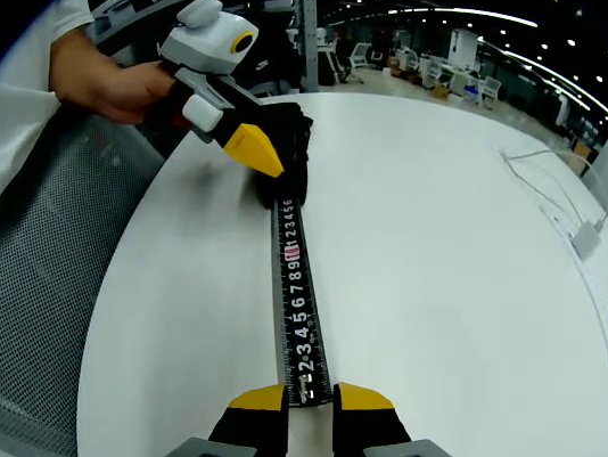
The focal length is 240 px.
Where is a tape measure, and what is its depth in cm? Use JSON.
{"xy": [297, 316], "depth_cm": 13.2}
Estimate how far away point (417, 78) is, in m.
2.823
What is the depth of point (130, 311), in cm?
15.4
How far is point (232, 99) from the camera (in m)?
0.207
